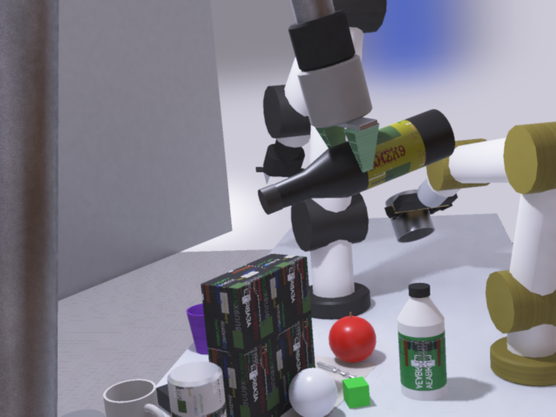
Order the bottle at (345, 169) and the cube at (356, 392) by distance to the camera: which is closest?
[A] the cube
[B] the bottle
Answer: B
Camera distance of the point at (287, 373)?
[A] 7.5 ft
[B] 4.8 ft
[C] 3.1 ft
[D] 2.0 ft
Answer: C
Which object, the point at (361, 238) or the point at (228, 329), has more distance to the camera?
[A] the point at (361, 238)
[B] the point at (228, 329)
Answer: A
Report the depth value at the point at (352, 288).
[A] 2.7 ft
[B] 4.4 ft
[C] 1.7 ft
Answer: B
